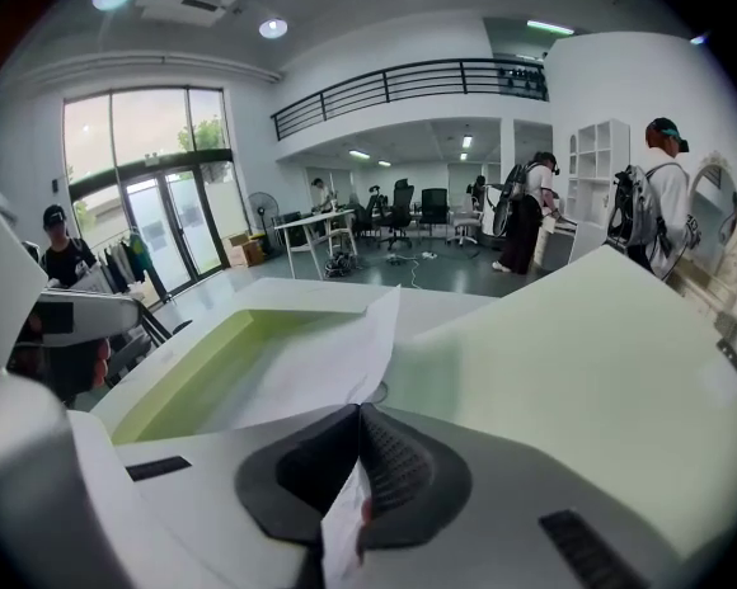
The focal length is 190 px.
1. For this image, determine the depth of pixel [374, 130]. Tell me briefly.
About 3.82 m from the camera.
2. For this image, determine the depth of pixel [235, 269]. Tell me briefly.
About 4.27 m from the camera.
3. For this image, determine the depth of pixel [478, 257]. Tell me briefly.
About 3.00 m from the camera.
